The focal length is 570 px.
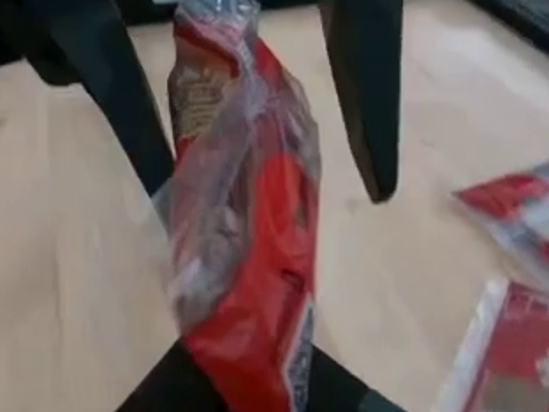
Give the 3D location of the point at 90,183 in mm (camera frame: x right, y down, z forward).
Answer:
(-126, -16, 380)

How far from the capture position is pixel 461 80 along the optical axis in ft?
1.703

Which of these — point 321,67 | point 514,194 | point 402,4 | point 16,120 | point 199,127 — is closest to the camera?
point 199,127

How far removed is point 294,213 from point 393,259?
0.279 metres

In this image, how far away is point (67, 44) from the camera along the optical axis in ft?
0.412

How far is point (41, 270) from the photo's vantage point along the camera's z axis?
0.317 metres

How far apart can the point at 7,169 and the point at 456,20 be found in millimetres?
452

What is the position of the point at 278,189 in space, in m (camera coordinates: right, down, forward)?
(0.000, -0.002, 0.079)

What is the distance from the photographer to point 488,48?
1.851 feet

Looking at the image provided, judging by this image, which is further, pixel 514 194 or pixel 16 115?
pixel 16 115

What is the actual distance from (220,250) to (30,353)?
0.795 ft

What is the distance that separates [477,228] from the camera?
1.229ft

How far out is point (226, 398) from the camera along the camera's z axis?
6.8 centimetres

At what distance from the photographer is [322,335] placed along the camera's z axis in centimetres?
30.1

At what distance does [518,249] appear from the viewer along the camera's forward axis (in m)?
0.358

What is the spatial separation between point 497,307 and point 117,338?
0.202 m

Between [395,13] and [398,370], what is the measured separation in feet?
0.661

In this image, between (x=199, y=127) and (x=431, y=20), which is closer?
(x=199, y=127)

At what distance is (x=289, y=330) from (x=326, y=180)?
333mm

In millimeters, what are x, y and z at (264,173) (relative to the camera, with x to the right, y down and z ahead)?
(-2, -4, 79)

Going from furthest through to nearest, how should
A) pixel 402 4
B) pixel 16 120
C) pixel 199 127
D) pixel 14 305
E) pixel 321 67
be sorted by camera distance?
1. pixel 321 67
2. pixel 16 120
3. pixel 14 305
4. pixel 402 4
5. pixel 199 127

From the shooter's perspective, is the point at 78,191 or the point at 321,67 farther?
the point at 321,67

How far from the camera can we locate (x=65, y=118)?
43.9cm
